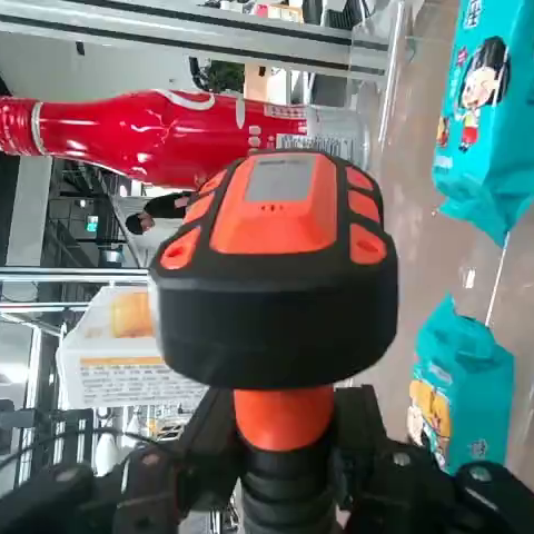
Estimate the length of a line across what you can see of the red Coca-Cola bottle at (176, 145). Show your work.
Real span ~ 4.9 cm
Endpoints: (174, 186), (180, 91)
Span in pixels = sqrt((180 - 174)**2 + (186 - 91)**2) = 95 px
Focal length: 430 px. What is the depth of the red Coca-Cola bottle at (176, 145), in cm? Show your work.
Depth = focal length * real span / span in pixels = 430 * 4.9 / 95 = 22.2 cm
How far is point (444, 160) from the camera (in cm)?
20.5
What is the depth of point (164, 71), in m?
5.28
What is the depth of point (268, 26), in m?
0.48
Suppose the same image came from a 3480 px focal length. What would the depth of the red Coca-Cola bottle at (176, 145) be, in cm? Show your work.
Depth = focal length * real span / span in pixels = 3480 * 4.9 / 95 = 179.5 cm
